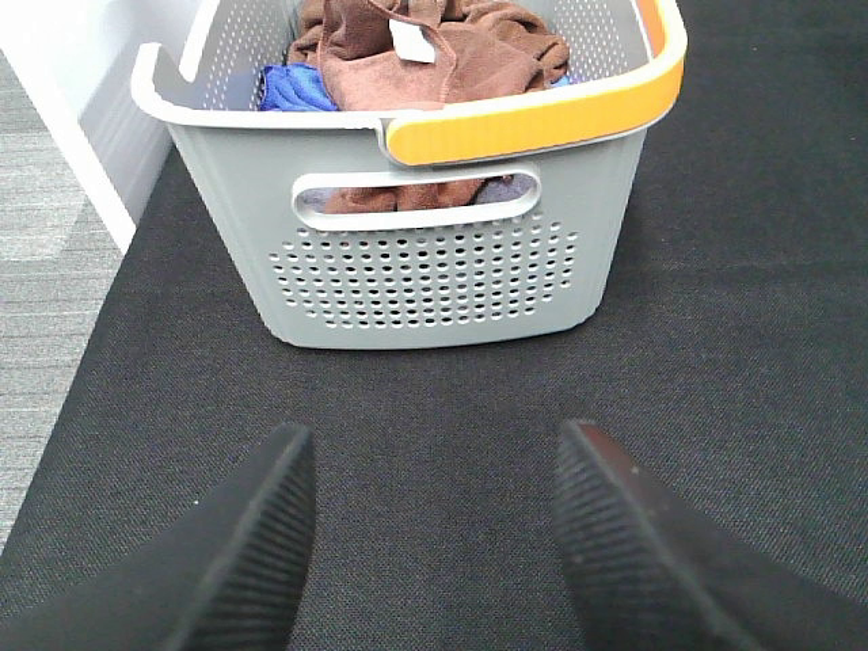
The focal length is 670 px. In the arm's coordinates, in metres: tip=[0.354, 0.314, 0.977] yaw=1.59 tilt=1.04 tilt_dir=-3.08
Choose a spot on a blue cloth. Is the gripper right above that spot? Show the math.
Blue cloth: at (292, 88)
Where the gripper would land: below the picture
Offset right in the picture ≈ -0.110 m
Offset up in the picture ≈ 0.382 m
Picture right, in the arm's axes = (cos(yaw), sin(yaw)) = (cos(1.59), sin(1.59)) = (-0.019, 1.000)
Picture up, in the arm's axes = (-sin(yaw), cos(yaw)) = (-1.000, -0.019)
Move = offset right × picture right + offset up × picture up = -0.110 × (-0.019, 1.000) + 0.382 × (-1.000, -0.019) = (-0.380, -0.117) m
New position = tip + move = (0.354, 0.314) + (-0.380, -0.117) = (-0.026, 0.197) m
Distance to move = √((-0.380)² + (-0.117)²) = 0.398 m
Lined up (within 0.02 m)? 0.398 ≥ 0.02, so no
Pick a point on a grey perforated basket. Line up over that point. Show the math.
Grey perforated basket: at (436, 273)
Where the gripper would land: below the picture
Offset right in the picture ≈ -0.004 m
Offset up in the picture ≈ 0.193 m
Picture right, in the arm's axes = (cos(yaw), sin(yaw)) = (cos(1.59), sin(1.59)) = (-0.019, 1.000)
Picture up, in the arm's axes = (-sin(yaw), cos(yaw)) = (-1.000, -0.019)
Move = offset right × picture right + offset up × picture up = -0.004 × (-0.019, 1.000) + 0.193 × (-1.000, -0.019) = (-0.193, -0.008) m
New position = tip + move = (0.354, 0.314) + (-0.193, -0.008) = (0.161, 0.306) m
Distance to move = √((-0.193)² + (-0.008)²) = 0.193 m
Lined up before the move (within 0.02 m)? 0.193 ≥ 0.02, so no
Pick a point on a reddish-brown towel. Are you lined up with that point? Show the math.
Reddish-brown towel: at (436, 56)
Where the gripper would land: below the picture
Offset right in the picture ≈ -0.002 m
Offset up in the picture ≈ 0.373 m
Picture right, in the arm's axes = (cos(yaw), sin(yaw)) = (cos(1.59), sin(1.59)) = (-0.019, 1.000)
Picture up, in the arm's axes = (-sin(yaw), cos(yaw)) = (-1.000, -0.019)
Move = offset right × picture right + offset up × picture up = -0.002 × (-0.019, 1.000) + 0.373 × (-1.000, -0.019) = (-0.373, -0.009) m
New position = tip + move = (0.354, 0.314) + (-0.373, -0.009) = (-0.019, 0.305) m
Distance to move = √((-0.373)² + (-0.009)²) = 0.373 m
Lined up (within 0.02 m)? 0.373 ≥ 0.02, so no
